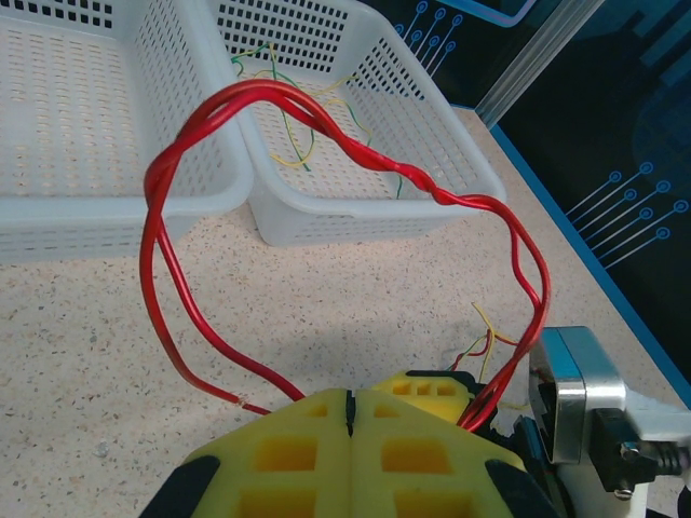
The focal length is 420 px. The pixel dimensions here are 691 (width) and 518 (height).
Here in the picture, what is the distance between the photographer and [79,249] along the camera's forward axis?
0.915 feet

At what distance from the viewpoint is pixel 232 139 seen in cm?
28.9

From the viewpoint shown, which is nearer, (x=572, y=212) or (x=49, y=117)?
(x=49, y=117)

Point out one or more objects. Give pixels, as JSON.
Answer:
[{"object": "red cable", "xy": [427, 186]}]

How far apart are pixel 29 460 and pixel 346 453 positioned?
0.827 feet

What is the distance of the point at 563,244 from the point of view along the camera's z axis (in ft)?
2.096

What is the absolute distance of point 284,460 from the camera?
0.073 m

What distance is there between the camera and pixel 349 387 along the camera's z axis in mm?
341

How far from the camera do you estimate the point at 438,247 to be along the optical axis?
1.629 ft

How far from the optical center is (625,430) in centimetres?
13.7

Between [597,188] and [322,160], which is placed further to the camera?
[597,188]

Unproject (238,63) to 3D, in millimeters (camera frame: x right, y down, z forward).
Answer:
(-131, -238, 510)

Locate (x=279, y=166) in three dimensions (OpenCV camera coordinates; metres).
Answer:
(-0.070, -0.097, 0.443)

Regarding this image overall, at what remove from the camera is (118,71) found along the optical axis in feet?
1.374

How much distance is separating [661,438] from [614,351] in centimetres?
47.5

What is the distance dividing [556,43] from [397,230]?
0.525 meters

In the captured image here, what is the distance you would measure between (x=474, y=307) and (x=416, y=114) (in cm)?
23.4

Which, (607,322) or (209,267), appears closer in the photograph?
(209,267)
